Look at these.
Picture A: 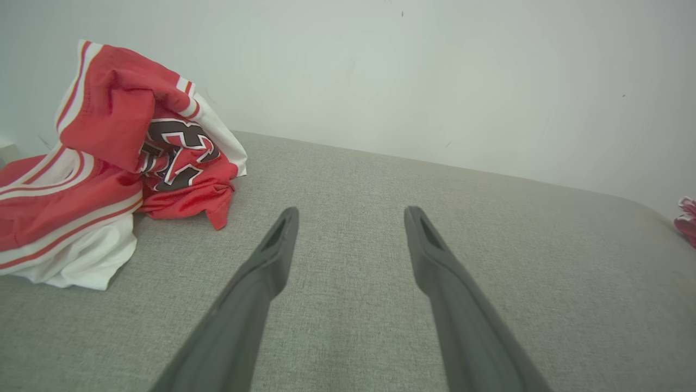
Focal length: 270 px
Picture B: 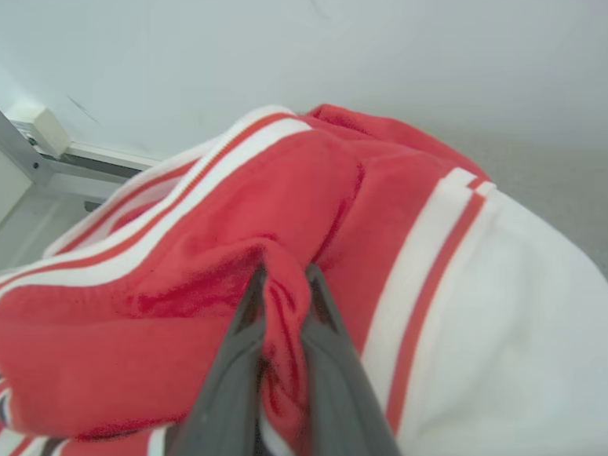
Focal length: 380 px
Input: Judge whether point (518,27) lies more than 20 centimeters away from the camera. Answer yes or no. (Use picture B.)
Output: yes
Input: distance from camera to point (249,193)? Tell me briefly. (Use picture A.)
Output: Maybe 30.0 centimeters.
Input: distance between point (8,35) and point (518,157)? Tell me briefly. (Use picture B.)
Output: Roughly 70.2 centimeters in a straight line.
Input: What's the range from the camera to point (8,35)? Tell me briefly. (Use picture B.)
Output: Close to 55.9 centimeters.
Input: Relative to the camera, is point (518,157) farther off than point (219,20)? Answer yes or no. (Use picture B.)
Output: no
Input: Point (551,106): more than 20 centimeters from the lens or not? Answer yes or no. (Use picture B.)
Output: yes
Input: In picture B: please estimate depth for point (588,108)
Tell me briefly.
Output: Roughly 36.4 centimeters.
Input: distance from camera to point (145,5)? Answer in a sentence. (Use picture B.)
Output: Point (145,5) sits about 44.6 centimeters away.
